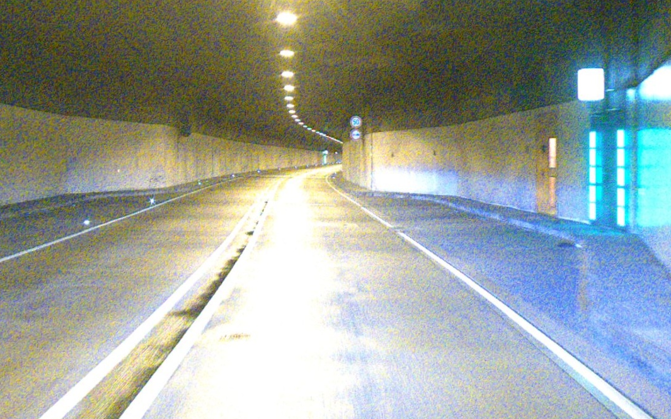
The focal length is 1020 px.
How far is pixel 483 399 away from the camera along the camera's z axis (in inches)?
263

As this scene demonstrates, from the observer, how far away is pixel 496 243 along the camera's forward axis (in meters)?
18.0

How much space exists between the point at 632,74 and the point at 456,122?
19893mm

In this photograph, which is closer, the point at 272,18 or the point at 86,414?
the point at 86,414

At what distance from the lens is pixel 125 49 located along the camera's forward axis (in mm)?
34459

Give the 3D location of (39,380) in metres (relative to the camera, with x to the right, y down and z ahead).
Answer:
(-2.07, 1.14, 7.25)

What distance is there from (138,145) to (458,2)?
23.9 metres

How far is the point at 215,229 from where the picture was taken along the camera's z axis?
21.8m

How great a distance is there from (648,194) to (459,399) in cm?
1158

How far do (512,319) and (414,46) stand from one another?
78.1 ft

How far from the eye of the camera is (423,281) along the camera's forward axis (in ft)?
42.2

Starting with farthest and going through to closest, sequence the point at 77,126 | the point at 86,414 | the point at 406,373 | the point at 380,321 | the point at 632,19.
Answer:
the point at 77,126 > the point at 632,19 > the point at 380,321 > the point at 406,373 > the point at 86,414

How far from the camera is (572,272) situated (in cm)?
1350

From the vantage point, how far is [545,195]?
25.4m

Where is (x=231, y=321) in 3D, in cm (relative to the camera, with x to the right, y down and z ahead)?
(-98, 100, 971)

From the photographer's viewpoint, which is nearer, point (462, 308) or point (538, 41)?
point (462, 308)

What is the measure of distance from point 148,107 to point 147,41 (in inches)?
517

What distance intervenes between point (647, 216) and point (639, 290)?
7.45 metres

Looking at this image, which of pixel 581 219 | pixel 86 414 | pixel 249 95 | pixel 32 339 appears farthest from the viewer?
pixel 249 95

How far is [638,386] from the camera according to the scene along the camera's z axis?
7061 millimetres

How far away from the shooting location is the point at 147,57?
122 feet

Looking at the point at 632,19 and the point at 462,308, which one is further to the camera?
the point at 632,19

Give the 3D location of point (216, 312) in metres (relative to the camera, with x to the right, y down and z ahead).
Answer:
(-1.19, 0.98, 10.27)
